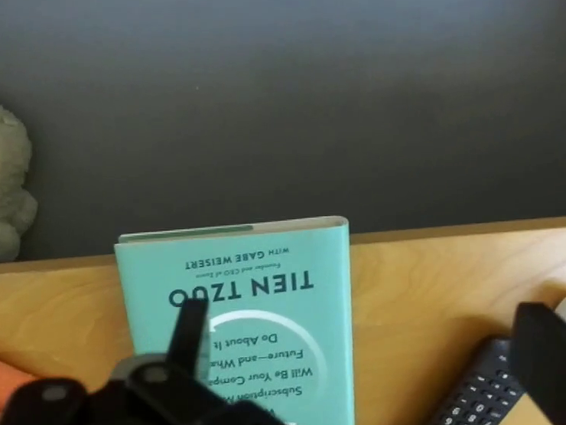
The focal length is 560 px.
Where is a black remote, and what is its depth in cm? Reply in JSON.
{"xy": [485, 394], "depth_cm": 41.9}
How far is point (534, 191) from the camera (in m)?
0.618
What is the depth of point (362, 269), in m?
0.410
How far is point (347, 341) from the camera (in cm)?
40.6
